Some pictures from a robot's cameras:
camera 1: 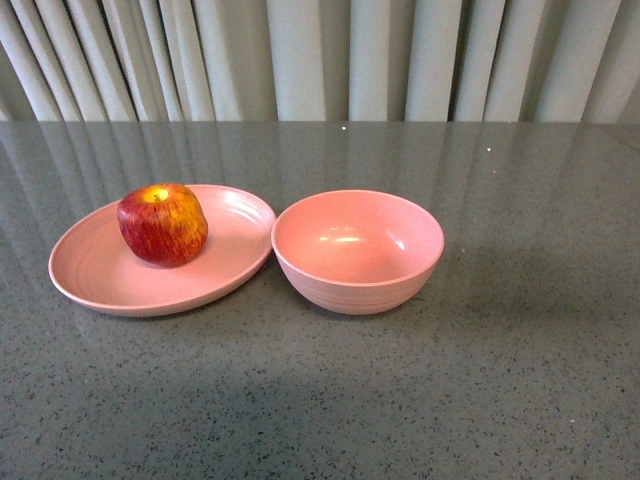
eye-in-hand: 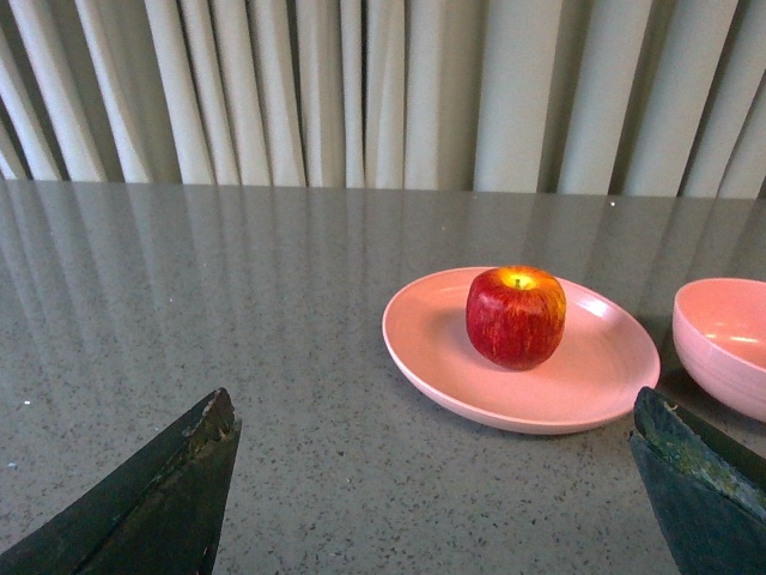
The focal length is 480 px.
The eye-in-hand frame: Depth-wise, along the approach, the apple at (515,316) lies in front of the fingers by 18.4 centimeters.
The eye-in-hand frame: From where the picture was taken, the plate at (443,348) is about 36.8 centimeters away.
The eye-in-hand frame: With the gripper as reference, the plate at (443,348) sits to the right.
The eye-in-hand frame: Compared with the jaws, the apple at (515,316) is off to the right.
